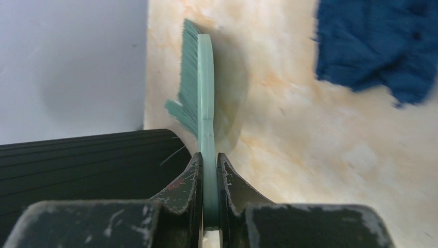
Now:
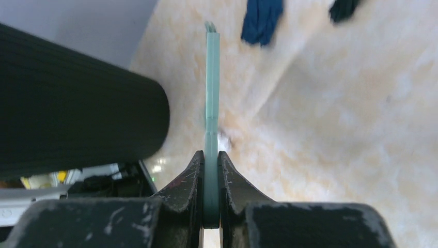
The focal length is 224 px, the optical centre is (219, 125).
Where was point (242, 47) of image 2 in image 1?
[324, 94]
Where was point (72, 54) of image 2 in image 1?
[7, 175]
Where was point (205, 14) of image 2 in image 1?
[219, 18]
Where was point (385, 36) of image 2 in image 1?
out of view
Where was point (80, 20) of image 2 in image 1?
[61, 72]
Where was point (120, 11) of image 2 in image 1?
[107, 40]
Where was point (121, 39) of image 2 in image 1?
[123, 74]
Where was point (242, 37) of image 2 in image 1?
[321, 75]
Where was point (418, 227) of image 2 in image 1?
out of view
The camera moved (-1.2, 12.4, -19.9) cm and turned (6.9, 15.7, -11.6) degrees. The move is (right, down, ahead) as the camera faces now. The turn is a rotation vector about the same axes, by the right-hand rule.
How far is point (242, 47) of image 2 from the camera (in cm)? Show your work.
Same point in image 1: (324, 94)
Lens distortion: small
Without the rotation = (324, 94) rotated by (-6.9, -15.7, 11.6) degrees = (257, 137)
Parallax in y = 137 - 47 = 90 px
Pixels from centre = 137 - 125 = 12 px
Depth = (focal length * move down - pixels from centre * move ahead) / parallax = (224 * 12.4 - 12 * (-19.9)) / 90 = (2777.6 - (-238.8)) / 90 = 3016.4 / 90 = 33.5 cm
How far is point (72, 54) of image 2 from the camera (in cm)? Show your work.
Same point in image 1: (7, 175)
Lens distortion: small
Without the rotation = (7, 175) rotated by (-6.9, -15.7, 11.6) degrees = (-180, 159)
Parallax in x = -180 - 72 = -252 px
Pixels from centre = -180 - 219 = -399 px
Depth = (focal length * move right - pixels from centre * move ahead) / parallax = (224 * (-1.2) - (-399) * (-19.9)) / (-252) = (-268.8 - 7940.1) / (-252) = -8208.9 / (-252) = 32.6 cm
